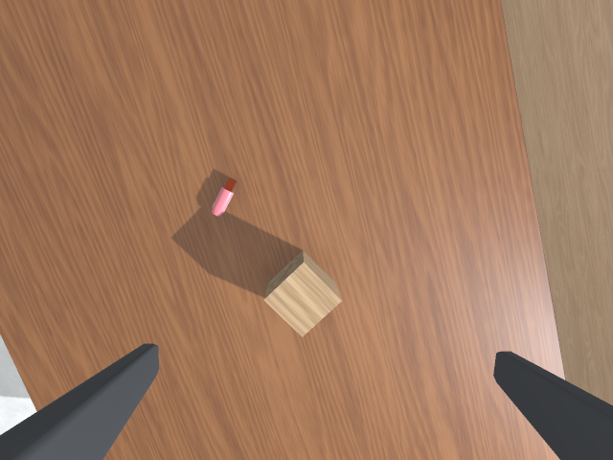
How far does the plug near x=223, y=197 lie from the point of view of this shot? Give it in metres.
About 0.324 m
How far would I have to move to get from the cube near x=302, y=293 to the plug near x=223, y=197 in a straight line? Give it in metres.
About 0.126 m
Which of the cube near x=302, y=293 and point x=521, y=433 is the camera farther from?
Point x=521, y=433
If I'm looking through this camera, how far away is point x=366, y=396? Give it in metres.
About 0.375 m
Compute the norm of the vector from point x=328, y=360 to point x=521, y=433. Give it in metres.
About 0.260 m
